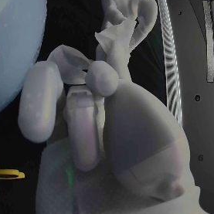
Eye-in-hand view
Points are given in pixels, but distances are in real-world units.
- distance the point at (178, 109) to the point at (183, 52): 752 millimetres
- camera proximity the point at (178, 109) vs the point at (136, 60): the point at (136, 60)
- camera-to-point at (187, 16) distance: 1151 millimetres
